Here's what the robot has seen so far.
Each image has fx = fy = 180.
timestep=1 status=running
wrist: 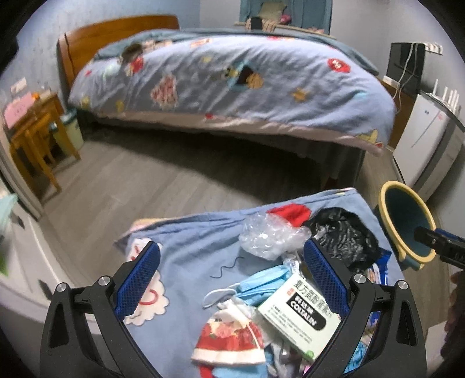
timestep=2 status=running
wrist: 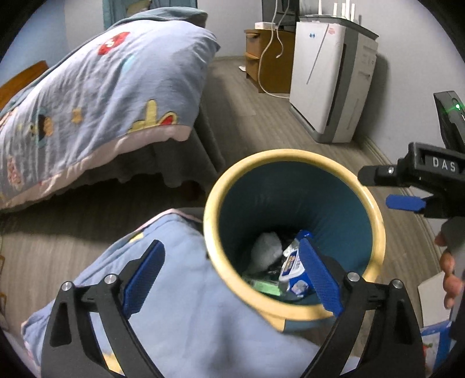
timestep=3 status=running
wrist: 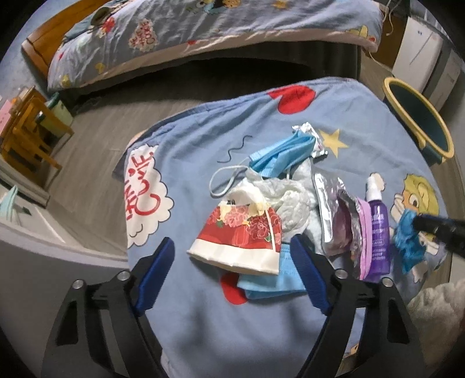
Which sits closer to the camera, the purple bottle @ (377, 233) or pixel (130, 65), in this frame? The purple bottle @ (377, 233).
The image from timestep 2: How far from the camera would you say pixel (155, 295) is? Approx. 0.177 m.
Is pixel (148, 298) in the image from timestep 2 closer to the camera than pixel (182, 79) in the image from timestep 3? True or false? True.
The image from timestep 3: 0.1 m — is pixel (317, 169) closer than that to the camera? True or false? False.
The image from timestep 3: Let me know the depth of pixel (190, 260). Approx. 0.183 m.
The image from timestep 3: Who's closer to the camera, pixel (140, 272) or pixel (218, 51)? Pixel (140, 272).
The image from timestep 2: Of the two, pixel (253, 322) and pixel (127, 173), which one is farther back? Pixel (127, 173).
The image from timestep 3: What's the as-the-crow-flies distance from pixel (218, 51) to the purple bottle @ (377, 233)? Approx. 0.665 m.
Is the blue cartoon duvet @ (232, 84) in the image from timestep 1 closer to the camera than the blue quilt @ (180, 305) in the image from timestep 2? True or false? False.
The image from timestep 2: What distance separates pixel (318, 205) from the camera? Approx. 0.335 m.
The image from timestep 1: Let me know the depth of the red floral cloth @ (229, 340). Approx. 0.157 m.
